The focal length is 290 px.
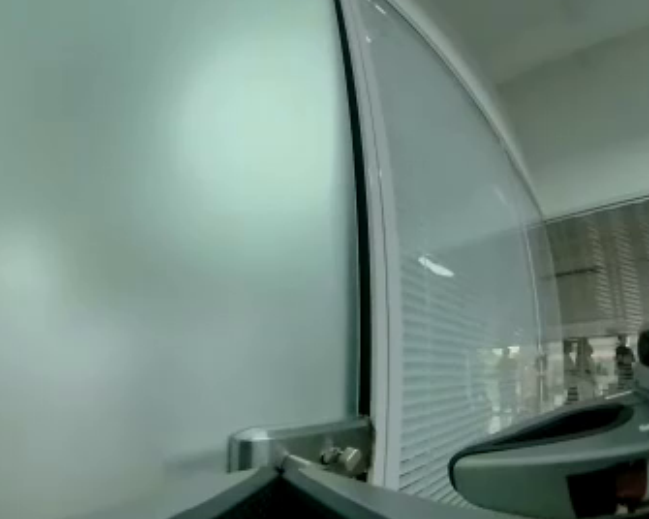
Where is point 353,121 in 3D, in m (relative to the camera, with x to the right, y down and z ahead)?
(0.053, -0.238, 0.505)

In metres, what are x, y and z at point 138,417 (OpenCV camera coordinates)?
(-0.146, 0.120, 0.178)

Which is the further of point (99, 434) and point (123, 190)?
point (123, 190)

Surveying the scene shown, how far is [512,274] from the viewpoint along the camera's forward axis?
0.982m

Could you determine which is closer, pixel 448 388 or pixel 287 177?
pixel 287 177

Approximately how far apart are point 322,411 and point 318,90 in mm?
485

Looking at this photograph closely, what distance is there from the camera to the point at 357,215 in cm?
43.9

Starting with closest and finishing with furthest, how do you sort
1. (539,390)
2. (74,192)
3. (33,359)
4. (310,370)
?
(33,359), (74,192), (310,370), (539,390)

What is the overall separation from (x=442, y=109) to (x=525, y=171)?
4.464 ft

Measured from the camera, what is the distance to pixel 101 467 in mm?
143

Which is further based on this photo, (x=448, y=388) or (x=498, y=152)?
(x=498, y=152)

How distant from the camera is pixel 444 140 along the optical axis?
2.577 ft

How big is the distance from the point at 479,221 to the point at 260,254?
0.727 meters

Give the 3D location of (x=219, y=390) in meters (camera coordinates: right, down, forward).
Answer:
(-0.094, 0.116, 0.233)

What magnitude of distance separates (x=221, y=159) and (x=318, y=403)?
295 mm

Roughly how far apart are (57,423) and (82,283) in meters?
0.111

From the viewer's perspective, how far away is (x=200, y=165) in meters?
0.291

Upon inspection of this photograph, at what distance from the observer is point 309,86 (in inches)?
18.19

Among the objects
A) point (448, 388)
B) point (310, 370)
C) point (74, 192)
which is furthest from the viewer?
point (448, 388)

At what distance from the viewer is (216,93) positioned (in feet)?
1.096

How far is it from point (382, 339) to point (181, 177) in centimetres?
29.7

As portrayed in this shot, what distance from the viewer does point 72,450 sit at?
134mm

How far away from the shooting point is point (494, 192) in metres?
1.053
